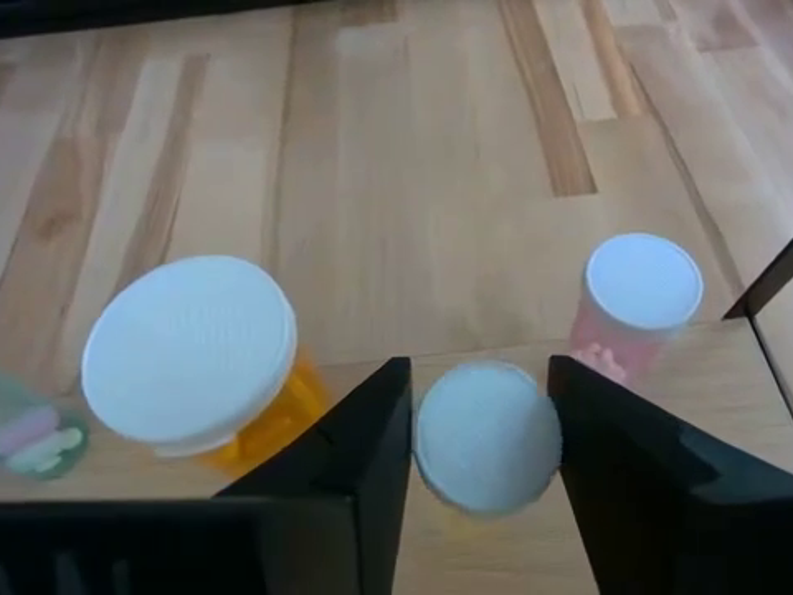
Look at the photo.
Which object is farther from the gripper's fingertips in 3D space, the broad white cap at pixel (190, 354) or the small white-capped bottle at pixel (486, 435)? The broad white cap
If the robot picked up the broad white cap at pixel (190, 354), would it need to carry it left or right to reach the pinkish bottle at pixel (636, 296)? Right
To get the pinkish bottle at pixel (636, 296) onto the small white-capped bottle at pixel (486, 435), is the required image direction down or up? Down
